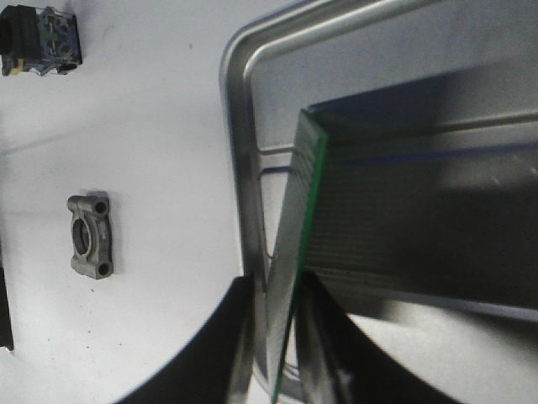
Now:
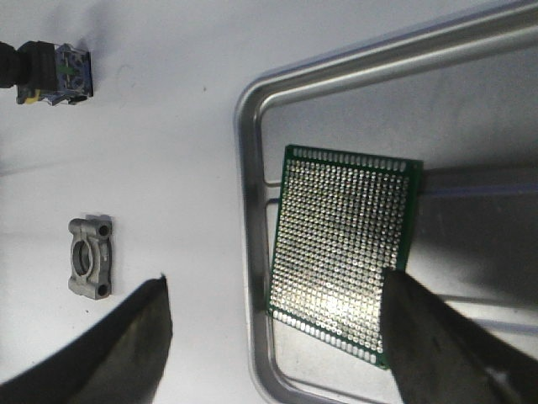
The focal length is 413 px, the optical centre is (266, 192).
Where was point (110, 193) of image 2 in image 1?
[105, 167]
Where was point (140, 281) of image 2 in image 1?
[139, 260]
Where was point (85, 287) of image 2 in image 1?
[86, 266]
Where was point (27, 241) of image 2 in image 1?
[33, 219]
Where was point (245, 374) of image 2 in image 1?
hidden
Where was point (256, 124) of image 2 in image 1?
[246, 82]
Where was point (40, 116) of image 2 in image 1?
[34, 89]
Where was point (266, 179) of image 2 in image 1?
[258, 146]
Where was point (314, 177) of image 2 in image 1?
hidden
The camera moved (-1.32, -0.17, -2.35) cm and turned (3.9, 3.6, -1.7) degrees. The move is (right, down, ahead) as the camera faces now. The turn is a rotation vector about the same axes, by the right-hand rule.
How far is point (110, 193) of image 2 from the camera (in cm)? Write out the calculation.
In image 1: (105, 167)
Lens distortion: small
Corrected for the turn = (105, 167) rotated by (-3.9, -3.6, 1.7) degrees = (75, 190)
Shift in x = 75 - 110 = -35 px
Pixels from centre = 75 - 266 = -191 px
Depth = (focal length * move right - pixels from centre * move ahead) / shift = (413 * (-1.32) - (-191) * (-2.35)) / (-35) = (-545.16 - 448.85) / (-35) = -994.01 / (-35) = 28.4 cm
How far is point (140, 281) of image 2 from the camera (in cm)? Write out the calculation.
In image 1: (139, 260)
Lens distortion: small
Corrected for the turn = (139, 260) rotated by (-3.9, -3.6, 1.7) degrees = (106, 287)
Shift in x = 106 - 140 = -34 px
Pixels from centre = 106 - 266 = -160 px
Depth = (focal length * move right - pixels from centre * move ahead) / shift = (413 * (-1.32) - (-160) * (-2.35)) / (-34) = (-545.16 - 376) / (-34) = -921.16 / (-34) = 27.1 cm
